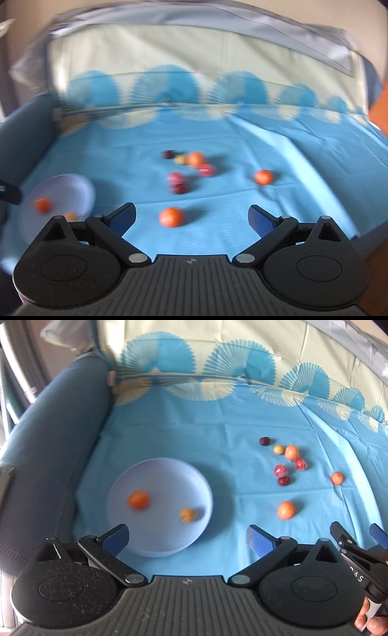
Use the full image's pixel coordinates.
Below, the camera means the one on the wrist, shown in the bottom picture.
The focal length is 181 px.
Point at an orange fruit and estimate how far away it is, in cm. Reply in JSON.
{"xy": [138, 500], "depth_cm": 32.1}
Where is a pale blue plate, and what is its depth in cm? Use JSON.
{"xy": [169, 475], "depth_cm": 37.0}
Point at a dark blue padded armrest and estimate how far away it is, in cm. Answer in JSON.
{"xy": [49, 436], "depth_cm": 27.5}
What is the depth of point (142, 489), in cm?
35.3
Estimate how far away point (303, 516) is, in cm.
33.4
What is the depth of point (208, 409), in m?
0.50
